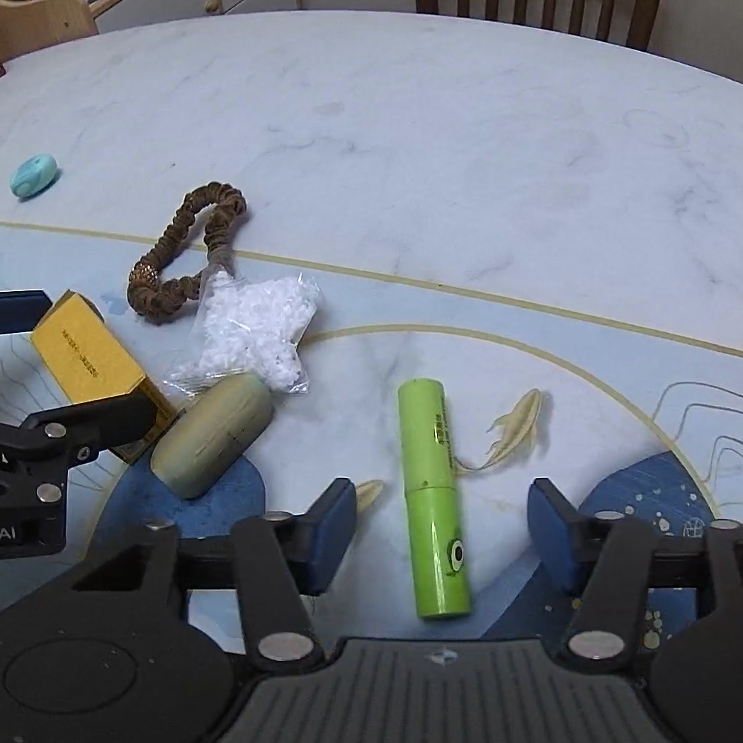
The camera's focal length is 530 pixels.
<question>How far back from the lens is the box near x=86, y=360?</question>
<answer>6.7 inches.</answer>
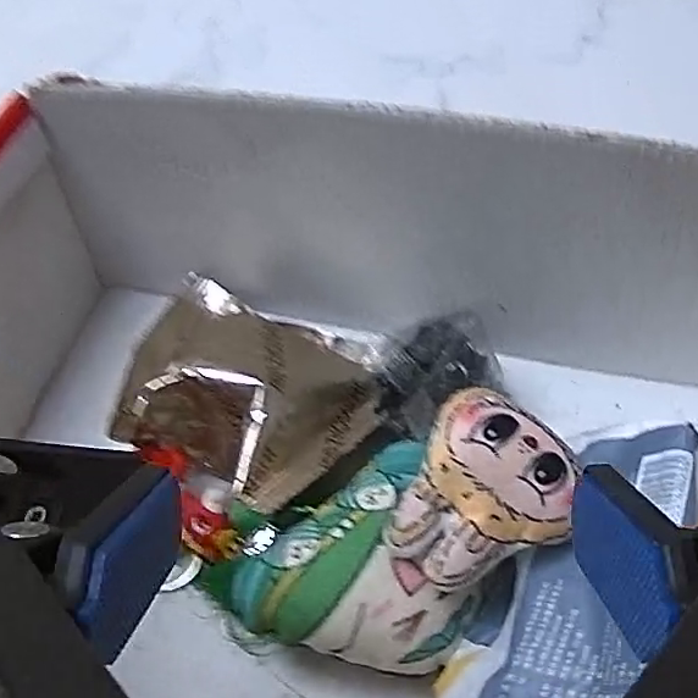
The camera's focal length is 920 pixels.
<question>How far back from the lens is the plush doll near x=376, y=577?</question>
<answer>9.8 inches.</answer>
